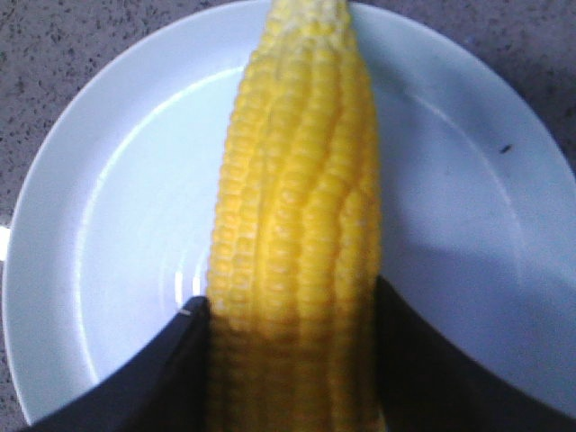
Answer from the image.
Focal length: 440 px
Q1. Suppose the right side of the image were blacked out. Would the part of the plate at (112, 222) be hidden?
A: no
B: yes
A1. A: no

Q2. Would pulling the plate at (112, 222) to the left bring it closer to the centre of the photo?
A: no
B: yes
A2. A: no

